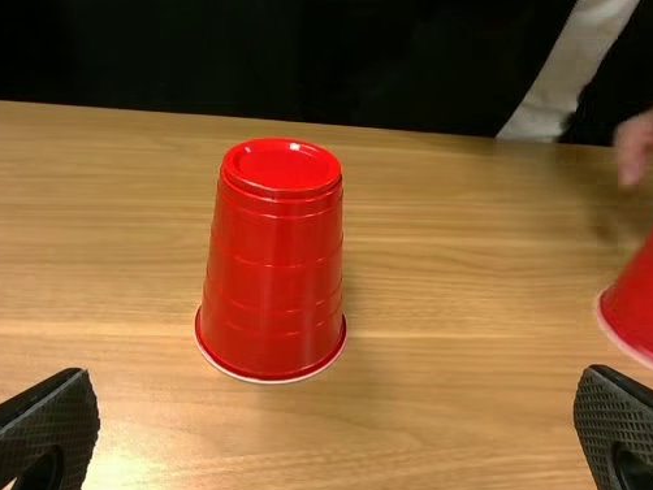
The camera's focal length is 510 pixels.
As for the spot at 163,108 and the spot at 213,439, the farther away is the spot at 163,108.
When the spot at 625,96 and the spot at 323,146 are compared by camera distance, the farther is the spot at 625,96.
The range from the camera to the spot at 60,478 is seven centimetres.
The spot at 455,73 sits sixty-one centimetres from the camera.
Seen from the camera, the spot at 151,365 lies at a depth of twenty-nine centimetres.
